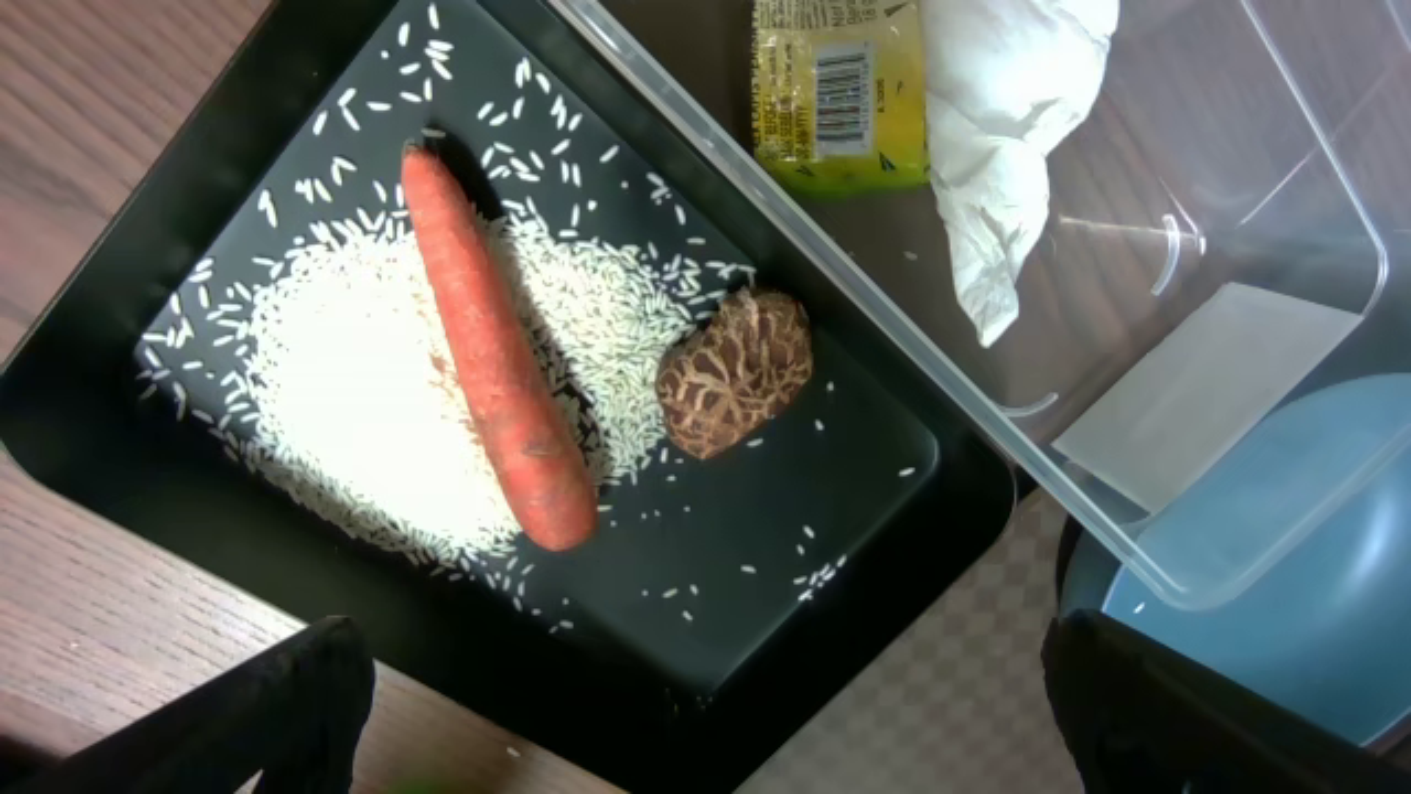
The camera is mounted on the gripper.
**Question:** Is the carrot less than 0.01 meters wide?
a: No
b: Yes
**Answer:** a

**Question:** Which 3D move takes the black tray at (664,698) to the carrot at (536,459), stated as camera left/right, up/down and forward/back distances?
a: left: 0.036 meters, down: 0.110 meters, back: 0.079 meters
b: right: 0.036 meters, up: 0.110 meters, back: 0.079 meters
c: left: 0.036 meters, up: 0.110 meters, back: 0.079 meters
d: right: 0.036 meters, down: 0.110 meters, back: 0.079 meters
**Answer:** c

